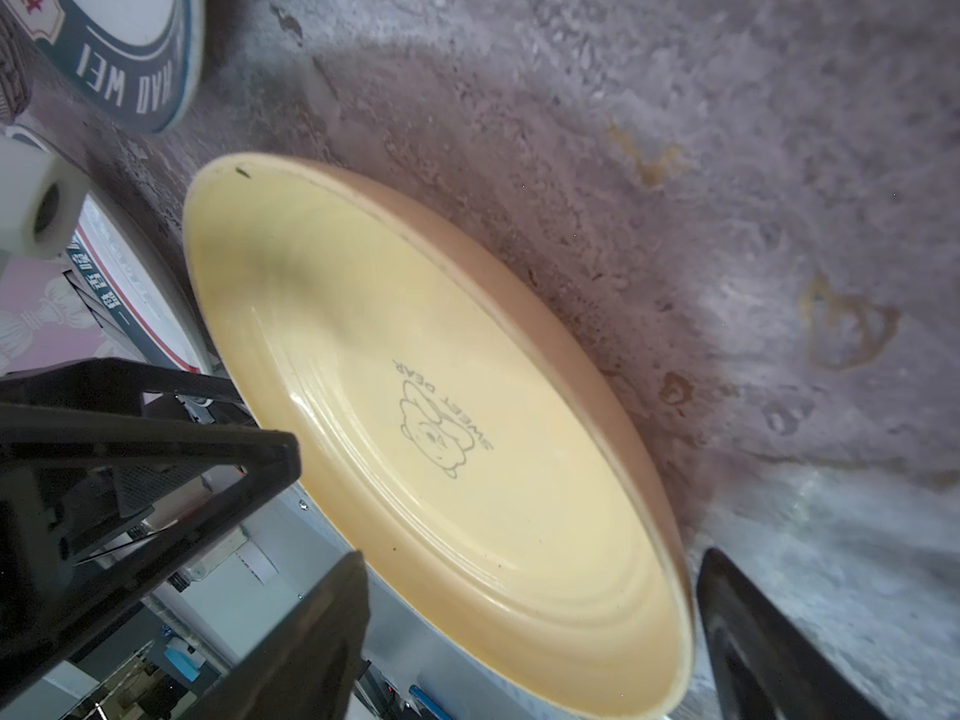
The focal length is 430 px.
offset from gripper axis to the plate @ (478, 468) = 1.7 cm left; 2.2 cm down
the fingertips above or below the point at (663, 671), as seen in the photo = above
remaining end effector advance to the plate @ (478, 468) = 5.4 cm
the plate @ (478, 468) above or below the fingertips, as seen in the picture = above
